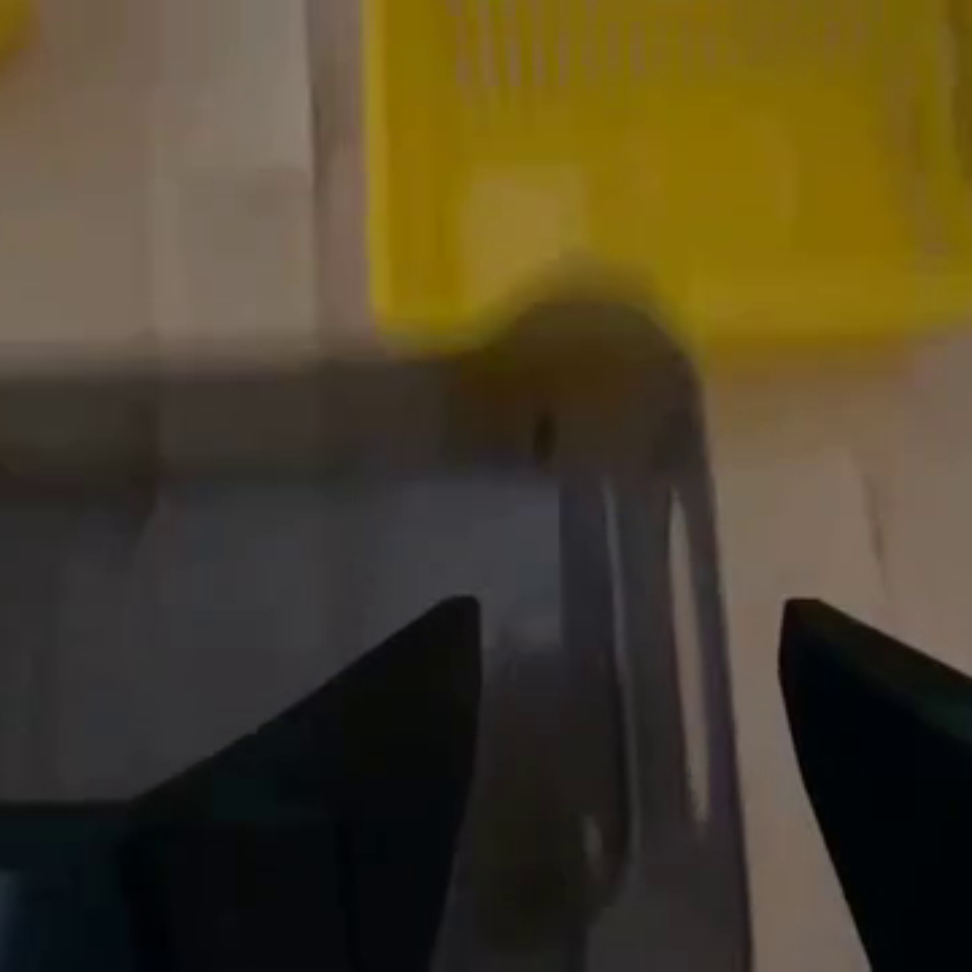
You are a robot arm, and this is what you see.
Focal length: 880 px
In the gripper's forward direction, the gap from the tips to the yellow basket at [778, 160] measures 6.7 inches.
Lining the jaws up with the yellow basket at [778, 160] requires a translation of 2.0 inches to the right and 2.3 inches up.
